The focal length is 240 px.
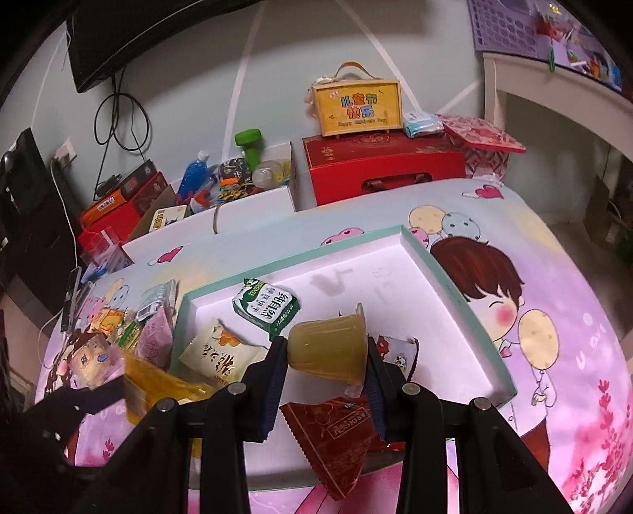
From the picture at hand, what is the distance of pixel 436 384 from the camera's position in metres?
0.178

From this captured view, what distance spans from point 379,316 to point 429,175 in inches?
13.74

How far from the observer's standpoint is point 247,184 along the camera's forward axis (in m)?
0.550

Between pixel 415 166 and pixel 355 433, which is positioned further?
pixel 415 166

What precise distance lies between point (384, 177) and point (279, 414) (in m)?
0.425

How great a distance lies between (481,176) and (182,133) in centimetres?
81.6

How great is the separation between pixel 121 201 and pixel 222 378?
23.23 inches

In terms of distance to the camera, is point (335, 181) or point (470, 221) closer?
point (470, 221)

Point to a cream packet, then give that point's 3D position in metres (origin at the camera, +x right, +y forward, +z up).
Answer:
(217, 358), at (-0.101, 0.215, -0.078)

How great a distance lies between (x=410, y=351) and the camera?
0.588 ft

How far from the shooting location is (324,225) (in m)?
0.360

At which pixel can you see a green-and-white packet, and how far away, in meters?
(268,310), 0.237 meters

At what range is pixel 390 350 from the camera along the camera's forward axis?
0.183m

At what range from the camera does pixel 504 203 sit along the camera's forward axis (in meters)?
0.301

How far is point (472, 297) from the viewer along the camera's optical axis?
0.219 metres

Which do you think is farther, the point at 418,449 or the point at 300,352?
the point at 300,352

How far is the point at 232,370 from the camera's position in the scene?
0.204 m

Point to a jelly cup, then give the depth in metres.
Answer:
(325,351), 0.102 metres

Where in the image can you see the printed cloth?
(554, 316)

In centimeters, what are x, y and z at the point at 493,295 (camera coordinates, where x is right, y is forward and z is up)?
(18.4, 21.2, -1.7)

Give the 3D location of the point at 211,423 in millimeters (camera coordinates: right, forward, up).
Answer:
(-32, 57, -42)
